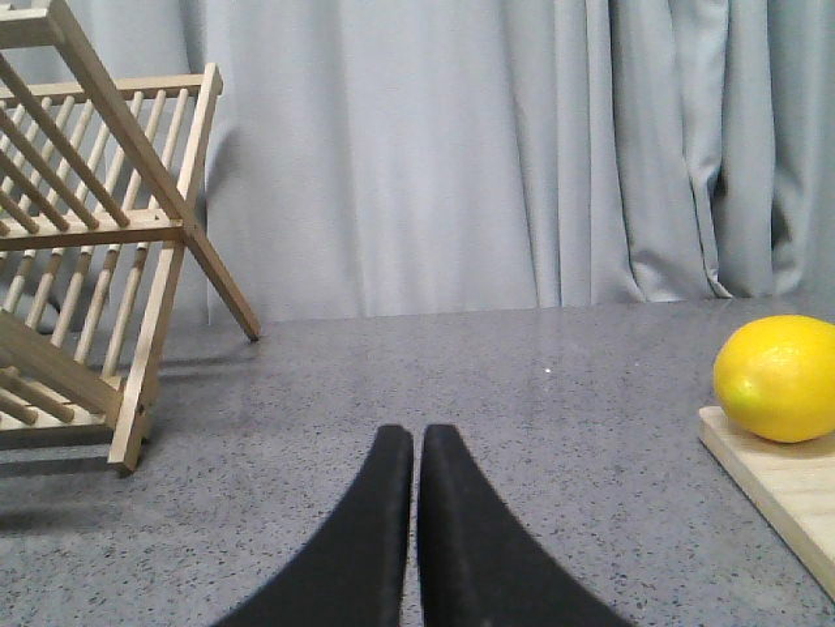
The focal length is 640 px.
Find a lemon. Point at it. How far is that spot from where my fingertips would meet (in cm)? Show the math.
Where the fingertips would meet: pixel (416, 470), depth ≈ 11.6 cm
Lemon: pixel (775, 365), depth ≈ 32.3 cm
Forward = object depth − fingertip depth = 32.3 − 11.6 = 20.7 cm
Right of the fingertips ≈ 17.8 cm
Down from the fingertips ≈ 0.6 cm
Distance = √(forward² + right² + down²) = √(20.7² + 17.8² + 0.6²) = 27.3 cm
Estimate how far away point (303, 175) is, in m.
0.70
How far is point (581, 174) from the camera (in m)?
0.68
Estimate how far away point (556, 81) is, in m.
0.66
